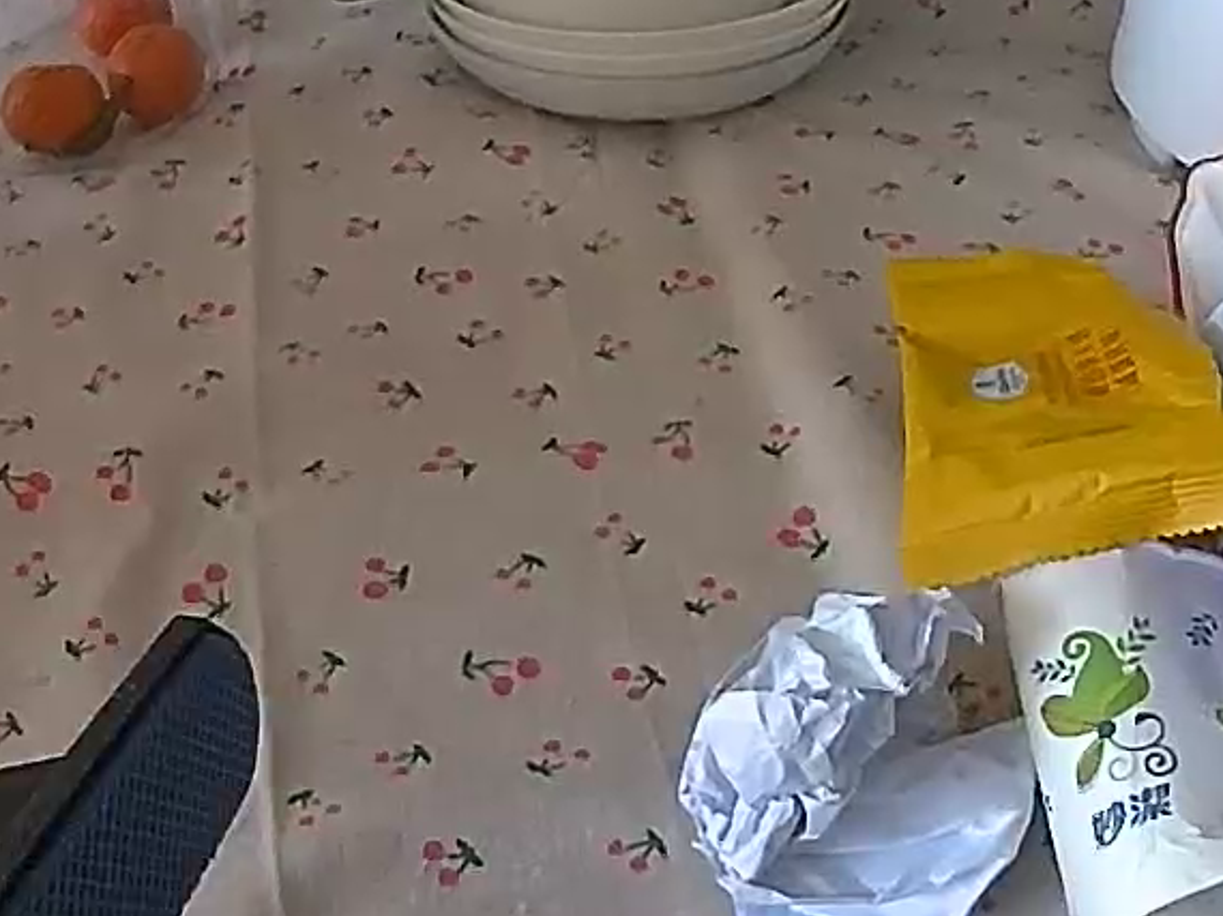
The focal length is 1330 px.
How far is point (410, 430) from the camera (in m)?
0.352
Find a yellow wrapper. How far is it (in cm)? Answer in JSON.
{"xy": [1069, 419], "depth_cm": 28.2}
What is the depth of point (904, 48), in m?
0.575
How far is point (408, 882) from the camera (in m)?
0.243
